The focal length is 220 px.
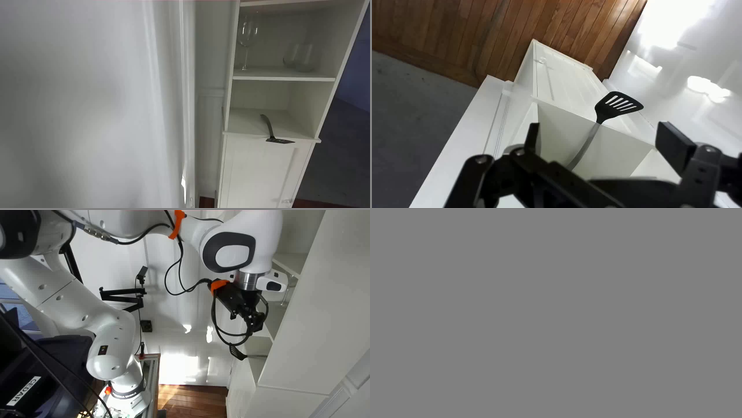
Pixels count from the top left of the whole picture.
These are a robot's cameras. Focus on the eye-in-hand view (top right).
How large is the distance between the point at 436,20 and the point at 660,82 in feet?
3.795

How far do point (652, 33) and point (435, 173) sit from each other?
1063mm

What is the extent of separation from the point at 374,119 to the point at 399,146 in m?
0.235

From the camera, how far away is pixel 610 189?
0.295 feet

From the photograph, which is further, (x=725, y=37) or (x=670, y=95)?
(x=670, y=95)

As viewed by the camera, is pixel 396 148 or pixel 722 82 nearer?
pixel 722 82

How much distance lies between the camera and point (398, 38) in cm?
116.7

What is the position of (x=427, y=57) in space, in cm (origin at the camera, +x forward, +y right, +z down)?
(122.8, -73.7, -26.4)

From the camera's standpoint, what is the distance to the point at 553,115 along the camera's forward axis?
0.528 metres

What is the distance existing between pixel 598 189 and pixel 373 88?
1616 millimetres

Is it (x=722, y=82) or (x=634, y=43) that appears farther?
(x=634, y=43)

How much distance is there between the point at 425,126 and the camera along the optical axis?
1406mm

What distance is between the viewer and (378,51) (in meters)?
1.186

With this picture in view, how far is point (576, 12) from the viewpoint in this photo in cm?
119.2

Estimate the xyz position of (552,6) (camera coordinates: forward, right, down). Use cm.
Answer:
(117.0, -2.5, -52.9)

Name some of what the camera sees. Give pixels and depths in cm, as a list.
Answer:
- wooden floor (509, 36): 121.9 cm
- spatula (593, 132): 55.9 cm

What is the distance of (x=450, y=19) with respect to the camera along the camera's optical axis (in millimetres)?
1151

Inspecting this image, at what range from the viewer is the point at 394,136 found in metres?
1.336
